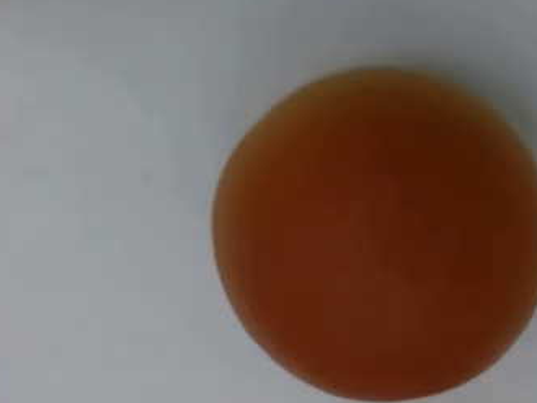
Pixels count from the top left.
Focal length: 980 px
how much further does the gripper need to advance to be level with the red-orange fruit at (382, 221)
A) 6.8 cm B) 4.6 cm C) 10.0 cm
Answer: A)
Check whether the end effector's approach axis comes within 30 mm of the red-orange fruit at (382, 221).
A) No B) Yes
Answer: B)
